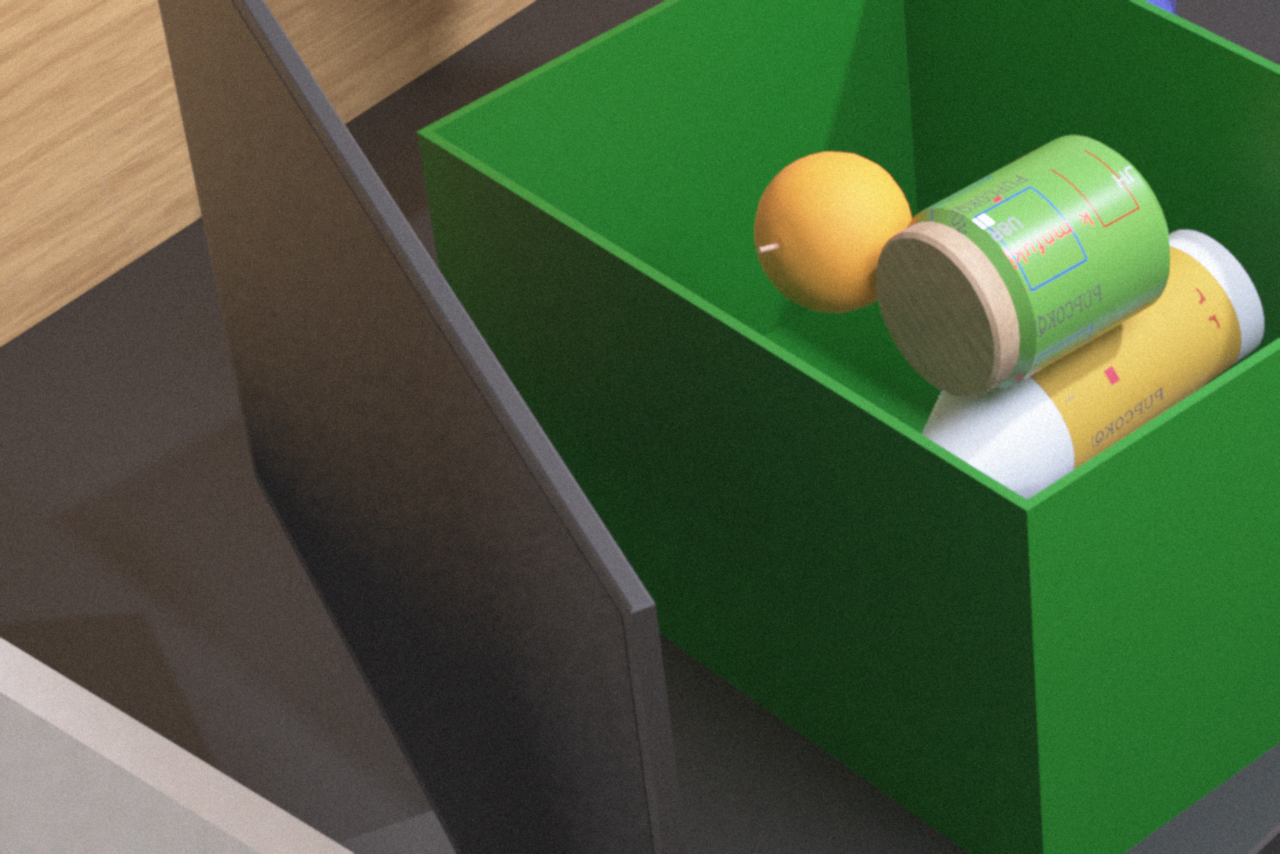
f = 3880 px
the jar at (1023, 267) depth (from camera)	1.67 meters
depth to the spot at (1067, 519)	1.55 meters
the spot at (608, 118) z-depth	1.86 meters
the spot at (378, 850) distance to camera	1.72 meters
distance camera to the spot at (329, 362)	1.53 meters
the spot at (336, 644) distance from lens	1.84 meters
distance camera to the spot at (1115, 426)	1.76 meters
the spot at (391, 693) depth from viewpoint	1.64 meters
